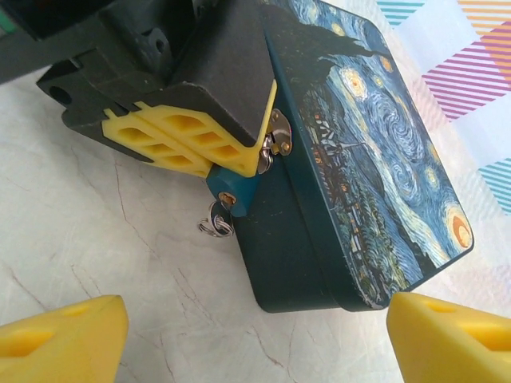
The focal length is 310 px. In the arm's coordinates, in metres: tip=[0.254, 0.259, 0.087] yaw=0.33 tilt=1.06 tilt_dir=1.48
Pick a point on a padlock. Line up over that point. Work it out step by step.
Padlock: pixel (231, 189)
Where the gripper would land: (163, 325)
Error right in the image ≈ 0.001 m
Error up in the image ≈ 0.048 m
Image right, in the arm's axes = (cos(yaw), sin(yaw)) = (cos(0.33), sin(0.33)) = (0.946, 0.324)
Image up, in the arm's axes = (-sin(yaw), cos(yaw)) = (-0.324, 0.946)
Move = error right × image right + error up × image up = 0.001 × (0.946, 0.324) + 0.048 × (-0.324, 0.946) = (-0.015, 0.046) m
Target = tip + move = (0.254, 0.259) + (-0.015, 0.046) = (0.239, 0.305) m
Distance to move = √((-0.015)² + 0.046²) = 0.048 m
Lined up before moving (within 0.02 m)? 0.048 ≥ 0.02, so no
